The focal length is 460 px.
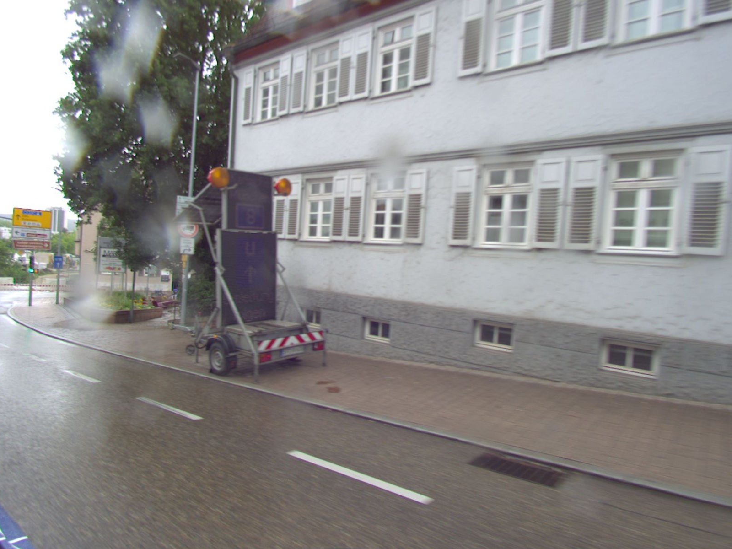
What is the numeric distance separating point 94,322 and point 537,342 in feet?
53.5

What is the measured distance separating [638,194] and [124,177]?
14.9 m

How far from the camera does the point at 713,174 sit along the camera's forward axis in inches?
239

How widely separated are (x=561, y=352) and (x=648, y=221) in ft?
7.14

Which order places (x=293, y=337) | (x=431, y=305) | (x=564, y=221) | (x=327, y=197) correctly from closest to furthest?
(x=564, y=221)
(x=293, y=337)
(x=431, y=305)
(x=327, y=197)

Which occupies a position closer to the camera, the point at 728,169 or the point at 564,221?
the point at 728,169

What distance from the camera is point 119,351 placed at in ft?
33.1

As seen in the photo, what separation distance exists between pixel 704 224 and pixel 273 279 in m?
6.72

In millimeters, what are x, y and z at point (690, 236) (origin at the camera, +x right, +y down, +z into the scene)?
(4238, -485, 6218)

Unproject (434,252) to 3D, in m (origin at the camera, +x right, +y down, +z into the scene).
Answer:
(1.26, -0.39, 8.52)

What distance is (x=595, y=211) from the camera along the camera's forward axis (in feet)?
22.6

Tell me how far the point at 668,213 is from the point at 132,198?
16767 mm

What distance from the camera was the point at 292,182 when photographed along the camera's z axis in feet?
29.2

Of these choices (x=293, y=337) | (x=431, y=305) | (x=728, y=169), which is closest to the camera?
(x=728, y=169)

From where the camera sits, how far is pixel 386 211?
929 cm

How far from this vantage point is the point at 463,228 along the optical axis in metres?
8.10

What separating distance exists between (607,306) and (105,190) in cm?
1568

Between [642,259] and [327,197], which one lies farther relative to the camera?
[327,197]

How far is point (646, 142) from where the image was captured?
6.57 meters

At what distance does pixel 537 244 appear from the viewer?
24.1ft

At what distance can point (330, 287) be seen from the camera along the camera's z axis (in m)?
10.1

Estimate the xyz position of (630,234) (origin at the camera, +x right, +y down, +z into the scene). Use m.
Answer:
(3.84, -0.56, 6.87)
